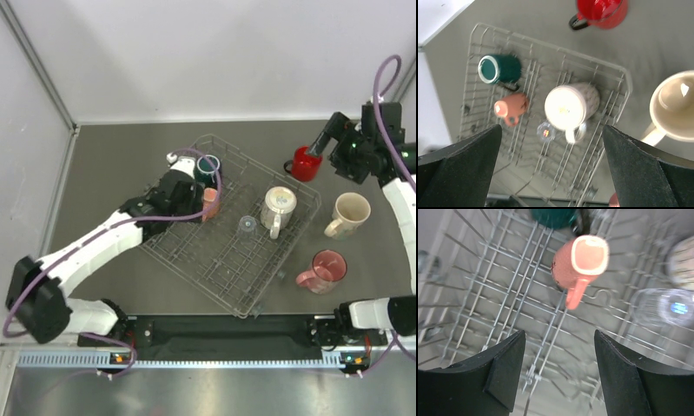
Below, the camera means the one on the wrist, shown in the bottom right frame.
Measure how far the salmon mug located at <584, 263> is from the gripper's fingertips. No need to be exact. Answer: 85 millimetres
